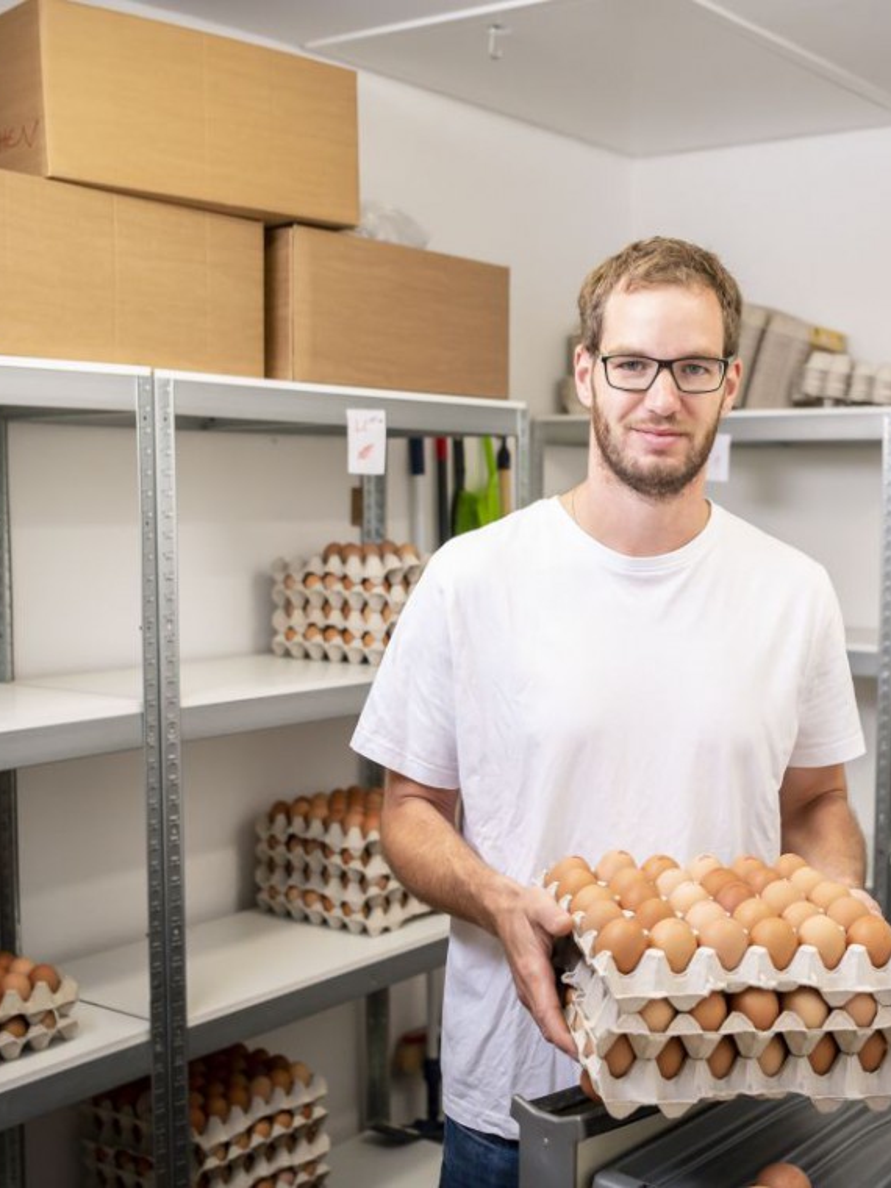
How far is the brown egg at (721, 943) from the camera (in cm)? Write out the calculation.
Edge pixels: (703, 925), (740, 964)
Actual size: about 5.0 cm
Size in the image = sqrt((740 - 703)^2 + (964 - 925)^2) = 54 px
Focal length: about 1440 px
Distance = focal length * actual size / size in the image = 1440 * 5.0 / 54 = 133.3 cm
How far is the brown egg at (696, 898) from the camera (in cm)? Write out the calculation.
Edge pixels: (674, 910), (725, 911)
Actual size: about 5.1 cm
Size in the image = sqrt((725 - 674)^2 + (911 - 910)^2) = 51 px
Distance = focal length * actual size / size in the image = 1440 * 5.1 / 51 = 144.0 cm
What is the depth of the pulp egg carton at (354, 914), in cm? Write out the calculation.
Edge pixels: (255, 906), (431, 912)
Actual size: about 39.3 cm
Size in the image = sqrt((431 - 255)^2 + (912 - 906)^2) = 176 px
Distance = focal length * actual size / size in the image = 1440 * 39.3 / 176 = 321.5 cm
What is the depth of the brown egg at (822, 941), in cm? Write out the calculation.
Edge pixels: (803, 921), (841, 961)
Actual size: about 5.1 cm
Size in the image = sqrt((841 - 803)^2 + (961 - 921)^2) = 55 px
Distance = focal length * actual size / size in the image = 1440 * 5.1 / 55 = 133.5 cm
